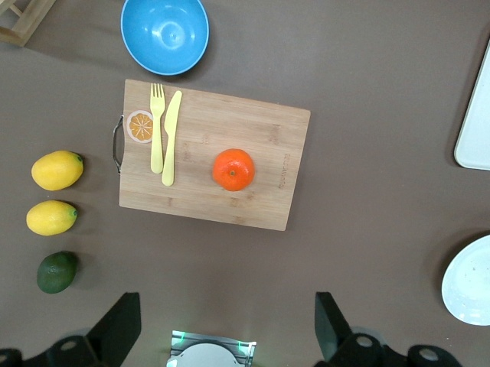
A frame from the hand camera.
Using the white plate seen at column 467, row 277 as the anchor, say whether the wooden cutting board seen at column 217, row 122 is right or left of it in the image.
Left
Please say whether the lime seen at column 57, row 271 appears left or right of the white plate seen at column 467, row 277 in the photo.
Left
In the wrist camera image, does the lime need to be moved right or left to be at the orange seen at column 233, row 168?
Right
Is the width of the orange seen at column 233, row 168 under 3 cm? Answer yes or no.
No
Which way, up or down in the image, would the wooden cutting board seen at column 217, row 122 have to slide to end up at the white plate seen at column 467, row 277?
Down
